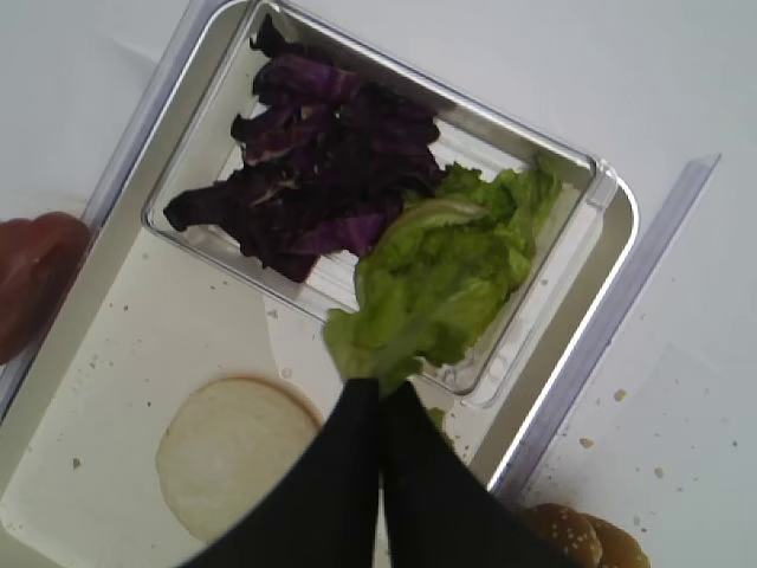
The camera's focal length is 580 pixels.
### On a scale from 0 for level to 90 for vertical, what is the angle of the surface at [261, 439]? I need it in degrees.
1

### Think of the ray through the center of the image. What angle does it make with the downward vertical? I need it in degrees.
6

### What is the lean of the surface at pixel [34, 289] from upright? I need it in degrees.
2

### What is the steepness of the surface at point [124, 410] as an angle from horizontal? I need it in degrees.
1

